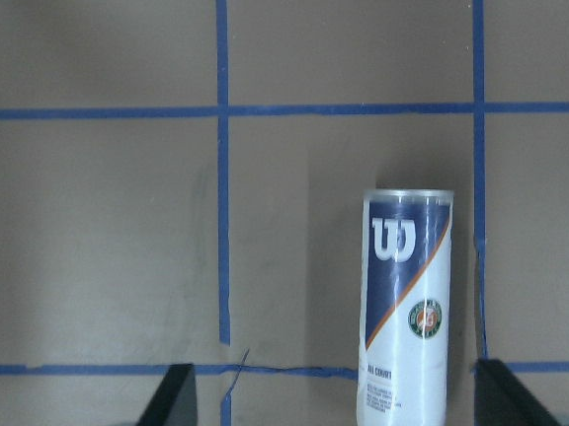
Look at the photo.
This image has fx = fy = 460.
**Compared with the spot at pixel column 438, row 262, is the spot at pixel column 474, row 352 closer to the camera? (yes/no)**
No.

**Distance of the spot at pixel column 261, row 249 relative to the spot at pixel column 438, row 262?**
Roughly 0.158 m.

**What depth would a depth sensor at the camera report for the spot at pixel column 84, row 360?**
Roughly 0.437 m.

